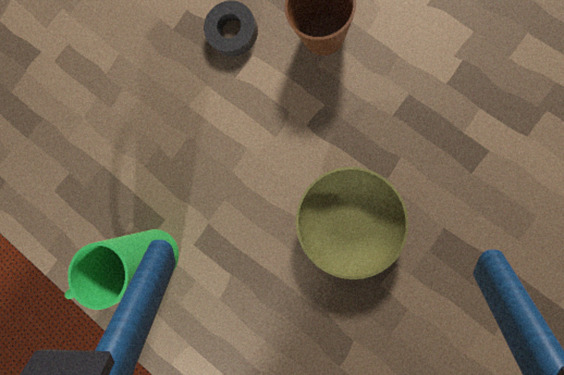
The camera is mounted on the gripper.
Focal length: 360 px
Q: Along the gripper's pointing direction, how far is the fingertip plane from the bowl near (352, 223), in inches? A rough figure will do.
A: 9 inches
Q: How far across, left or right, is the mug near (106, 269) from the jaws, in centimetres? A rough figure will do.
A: Left: 23 centimetres
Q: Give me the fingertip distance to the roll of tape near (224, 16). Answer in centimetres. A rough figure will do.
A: 41 centimetres
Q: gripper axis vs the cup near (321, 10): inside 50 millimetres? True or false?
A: True
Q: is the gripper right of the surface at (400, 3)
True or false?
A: False
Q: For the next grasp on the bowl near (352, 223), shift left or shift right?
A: Right
